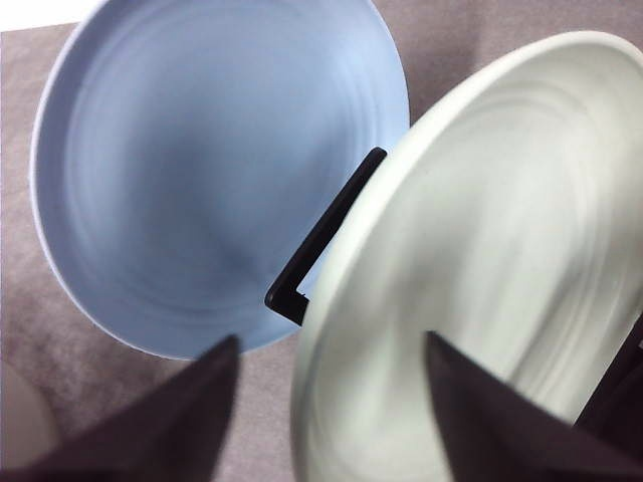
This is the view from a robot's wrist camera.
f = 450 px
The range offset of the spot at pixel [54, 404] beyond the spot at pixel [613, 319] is 13 centimeters.
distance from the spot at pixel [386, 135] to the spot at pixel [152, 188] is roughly 13 centimeters
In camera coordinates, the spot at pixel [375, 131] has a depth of 27 centimeters.
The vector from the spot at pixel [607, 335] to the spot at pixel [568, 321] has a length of 2 centimeters.
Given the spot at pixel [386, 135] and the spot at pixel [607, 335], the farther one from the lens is the spot at pixel [386, 135].
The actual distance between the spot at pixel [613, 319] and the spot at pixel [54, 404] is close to 38 centimeters.
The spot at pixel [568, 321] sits 22 centimeters from the camera.
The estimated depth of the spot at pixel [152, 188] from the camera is 21 centimeters.
